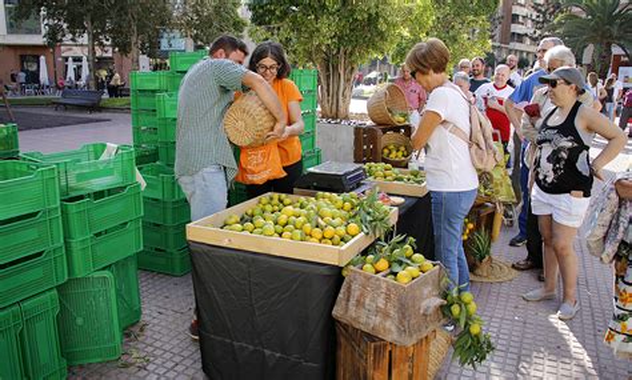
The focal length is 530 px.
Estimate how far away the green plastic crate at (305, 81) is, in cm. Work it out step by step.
Opposite edges: (290, 77), (317, 77)
True size ≈ 32.1 cm
Size in the image = 317 - 290 = 27 px
Distance from the camera = focal length · true size / size in the image = 530 · 32.1 / 27 = 630.1 cm
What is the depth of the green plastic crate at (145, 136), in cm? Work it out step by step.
Opposite edges: (132, 136), (158, 136)
True size ≈ 27.2 cm
Size in the image = 158 - 132 = 26 px
Distance from the camera = focal length · true size / size in the image = 530 · 27.2 / 26 = 554.5 cm
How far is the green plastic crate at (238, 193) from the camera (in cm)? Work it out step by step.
Opposite edges: (236, 182), (236, 204)
True size ≈ 21.4 cm
Size in the image = 204 - 182 = 22 px
Distance from the camera = focal length · true size / size in the image = 530 · 21.4 / 22 = 515.5 cm
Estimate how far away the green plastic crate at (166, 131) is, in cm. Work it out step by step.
Opposite edges: (166, 118), (166, 141)
True size ≈ 20.8 cm
Size in the image = 141 - 118 = 23 px
Distance from the camera = focal length · true size / size in the image = 530 · 20.8 / 23 = 479.3 cm
